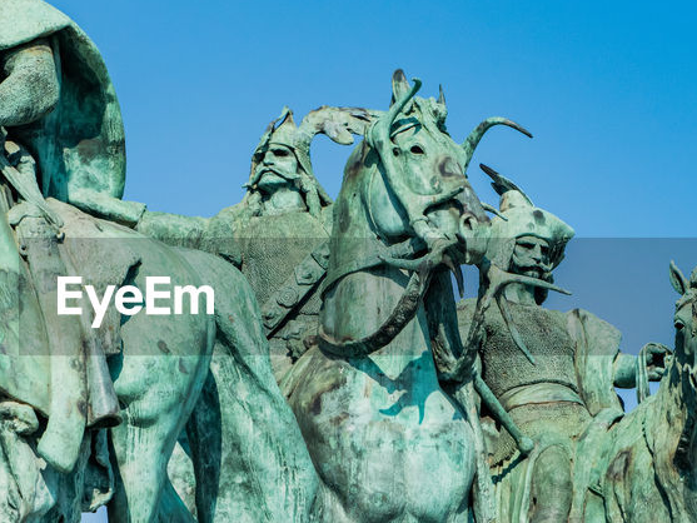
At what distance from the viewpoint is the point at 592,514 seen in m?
12.3

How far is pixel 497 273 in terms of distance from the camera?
13398 mm

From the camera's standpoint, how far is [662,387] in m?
12.0

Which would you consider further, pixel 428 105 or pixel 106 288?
pixel 428 105

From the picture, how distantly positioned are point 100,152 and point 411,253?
1.48m

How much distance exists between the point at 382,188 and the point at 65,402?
8.05 feet

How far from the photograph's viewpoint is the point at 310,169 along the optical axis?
13142mm

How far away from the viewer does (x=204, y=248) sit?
12406 millimetres

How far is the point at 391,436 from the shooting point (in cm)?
1095

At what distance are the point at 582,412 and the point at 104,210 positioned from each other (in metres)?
4.03

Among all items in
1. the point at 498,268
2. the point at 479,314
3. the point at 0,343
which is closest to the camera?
the point at 0,343

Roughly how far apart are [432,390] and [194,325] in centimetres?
174

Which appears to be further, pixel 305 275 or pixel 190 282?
pixel 305 275

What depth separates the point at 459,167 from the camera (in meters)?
10.9

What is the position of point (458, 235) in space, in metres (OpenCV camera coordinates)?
(0.48, -0.11, 10.63)

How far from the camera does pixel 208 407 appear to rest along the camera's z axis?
10.3m

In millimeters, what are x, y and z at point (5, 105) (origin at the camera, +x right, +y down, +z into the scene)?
(-1362, -620, 9701)

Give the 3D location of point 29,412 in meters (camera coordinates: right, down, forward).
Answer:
(-1.18, 0.56, 8.98)

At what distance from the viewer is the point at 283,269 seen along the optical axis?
12630mm

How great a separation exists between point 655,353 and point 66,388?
14.7 feet

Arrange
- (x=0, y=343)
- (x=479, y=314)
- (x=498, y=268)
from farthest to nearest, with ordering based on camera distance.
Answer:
(x=498, y=268), (x=479, y=314), (x=0, y=343)

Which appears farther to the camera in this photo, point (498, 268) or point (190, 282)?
point (498, 268)

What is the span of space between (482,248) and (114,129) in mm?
1677
